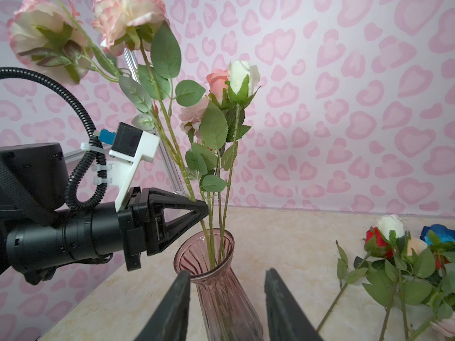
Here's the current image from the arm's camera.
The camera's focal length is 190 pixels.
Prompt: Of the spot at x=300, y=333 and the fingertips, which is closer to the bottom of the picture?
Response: The spot at x=300, y=333

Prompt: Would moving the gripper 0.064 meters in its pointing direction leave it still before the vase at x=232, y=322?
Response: Yes

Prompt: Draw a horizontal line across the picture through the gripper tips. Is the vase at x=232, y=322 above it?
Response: No

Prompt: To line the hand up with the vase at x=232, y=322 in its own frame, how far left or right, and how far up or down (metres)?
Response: 0.012 meters right / 0.247 meters down

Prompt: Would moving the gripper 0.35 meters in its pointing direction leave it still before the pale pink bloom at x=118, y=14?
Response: No

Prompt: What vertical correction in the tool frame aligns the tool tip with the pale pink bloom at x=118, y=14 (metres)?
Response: 0.129 meters up

